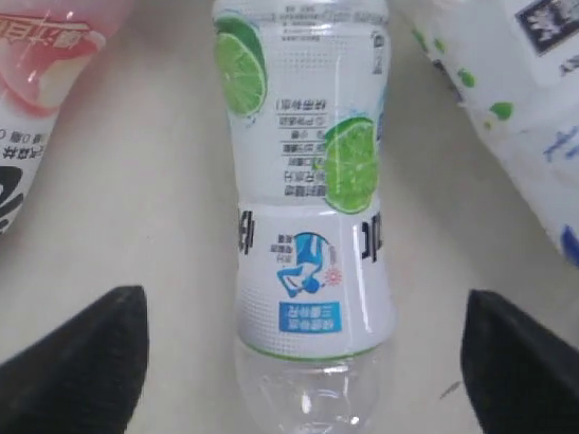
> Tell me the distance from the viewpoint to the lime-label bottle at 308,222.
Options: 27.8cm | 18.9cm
18.9cm
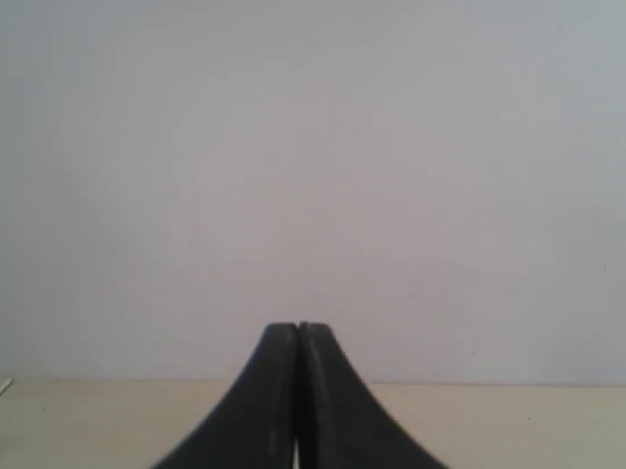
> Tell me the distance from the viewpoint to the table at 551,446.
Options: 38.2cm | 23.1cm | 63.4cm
63.4cm
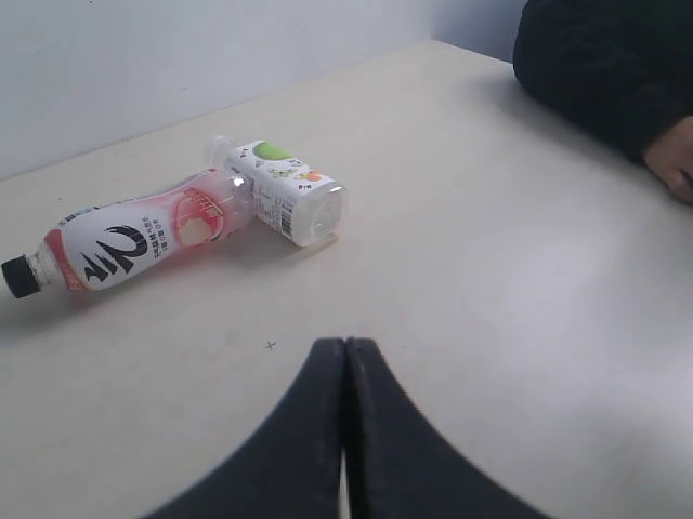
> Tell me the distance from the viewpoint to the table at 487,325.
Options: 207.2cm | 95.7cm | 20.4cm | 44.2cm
44.2cm
